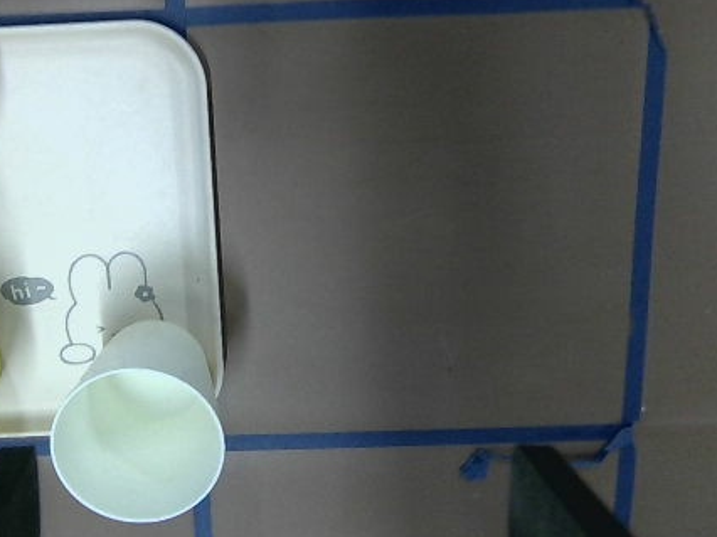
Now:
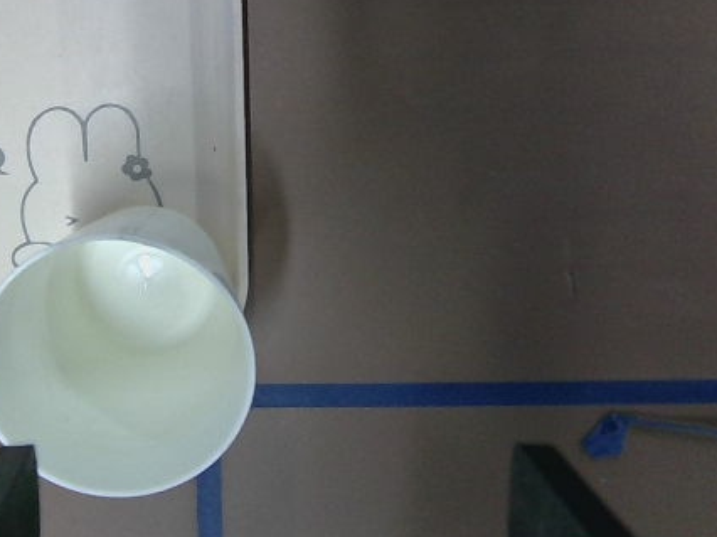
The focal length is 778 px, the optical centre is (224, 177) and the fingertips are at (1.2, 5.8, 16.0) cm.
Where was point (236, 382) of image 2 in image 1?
[214, 446]
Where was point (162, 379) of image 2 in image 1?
[168, 437]
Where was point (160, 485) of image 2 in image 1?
[168, 514]
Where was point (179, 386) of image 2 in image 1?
[179, 441]
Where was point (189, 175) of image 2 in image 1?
[181, 297]
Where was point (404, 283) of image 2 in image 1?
[330, 366]
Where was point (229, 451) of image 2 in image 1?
[213, 491]
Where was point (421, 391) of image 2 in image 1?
[345, 437]
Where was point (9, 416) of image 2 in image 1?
[72, 472]
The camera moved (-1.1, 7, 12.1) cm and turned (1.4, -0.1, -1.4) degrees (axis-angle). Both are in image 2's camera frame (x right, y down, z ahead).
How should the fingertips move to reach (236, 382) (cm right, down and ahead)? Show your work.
Match in image 1: (214, 446)
Lens distortion: small
With the camera's turn undone = (214, 446) rotated by (-1.4, 0.1, 1.4) degrees = (208, 467)
Disparity in y = 467 - 382 = 85 px
Pixels from centre = 467 - 177 = 290 px
Depth = (focal length × move down - pixels from centre × move ahead) / disparity = (778 × 7 - 290 × 12.1) / 85 = (5446 - 3509) / 85 = 1937 / 85 = 22.8 cm
Right of the camera = (x - centre x) × depth / focal length = (236 - 224) × 22.8 / 778 = 0.4 cm
Down from the camera = (y - centre y) × depth / focal length = (382 - 177) × 22.8 / 778 = 6.0 cm
From the fingertips = (right, down, depth) - fingertips = (0.4, 6.0, 22.8) - (1.2, 5.8, 16.0) = (-0.8, 0.2, 6.8) cm
Is that point where the fingertips would close? no
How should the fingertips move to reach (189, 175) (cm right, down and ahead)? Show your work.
Match in image 1: (181, 297)
Lens distortion: small
With the camera's turn undone = (181, 297) rotated by (-1.4, 0.1, 1.4) degrees = (179, 315)
Disparity in y = 315 - 175 = 140 px
Pixels from centre = 315 - 177 = 138 px
Depth = (focal length × move down - pixels from centre × move ahead) / disparity = (778 × 7 - 138 × 12.1) / 140 = (5446 - 1669.8) / 140 = 3776.2 / 140 = 27.0 cm
Right of the camera = (x - centre x) × depth / focal length = (189 - 224) × 27.0 / 778 = -1.2 cm
Down from the camera = (y - centre y) × depth / focal length = (175 - 177) × 27.0 / 778 = -0.1 cm
From the fingertips = (right, down, depth) - fingertips = (-1.2, -0.1, 27.0) - (1.2, 5.8, 16.0) = (-2.4, -5.9, 11.0) cm
Is that point where the fingertips would close? no
